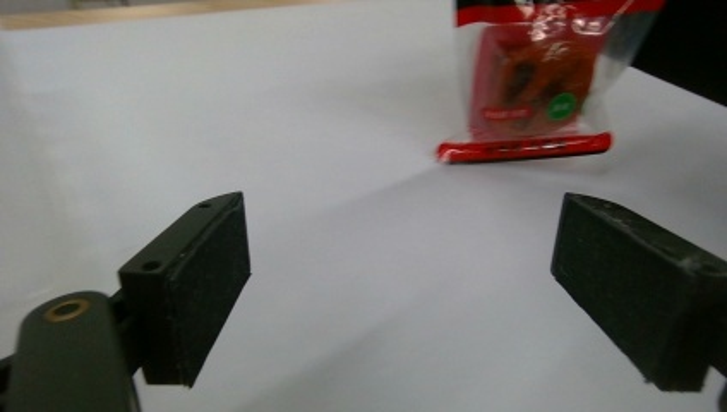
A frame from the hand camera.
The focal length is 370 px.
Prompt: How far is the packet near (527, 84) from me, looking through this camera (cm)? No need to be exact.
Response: Close to 21 centimeters.

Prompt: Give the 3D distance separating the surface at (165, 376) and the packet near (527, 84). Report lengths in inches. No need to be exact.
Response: That's roughly 9 inches.

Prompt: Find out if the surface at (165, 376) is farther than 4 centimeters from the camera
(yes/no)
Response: yes

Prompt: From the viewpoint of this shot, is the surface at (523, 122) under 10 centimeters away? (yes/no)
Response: no

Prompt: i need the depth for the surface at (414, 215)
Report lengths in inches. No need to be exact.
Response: Its depth is about 8 inches.

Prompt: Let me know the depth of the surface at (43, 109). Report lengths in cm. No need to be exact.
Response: 23 centimeters.

